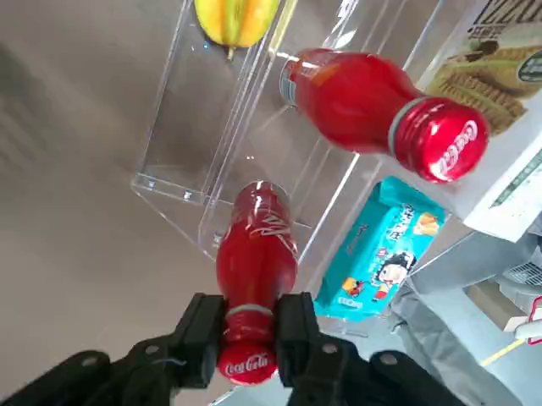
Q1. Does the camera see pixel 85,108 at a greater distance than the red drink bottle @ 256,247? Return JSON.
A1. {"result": true}

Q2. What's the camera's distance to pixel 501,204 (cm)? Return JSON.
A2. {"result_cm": 14.0}

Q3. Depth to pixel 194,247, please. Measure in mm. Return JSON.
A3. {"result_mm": 415}

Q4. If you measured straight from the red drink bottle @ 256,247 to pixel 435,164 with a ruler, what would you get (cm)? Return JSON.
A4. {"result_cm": 8.7}

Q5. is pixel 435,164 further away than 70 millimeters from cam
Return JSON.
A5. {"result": true}

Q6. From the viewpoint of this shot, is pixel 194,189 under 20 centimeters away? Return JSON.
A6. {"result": false}

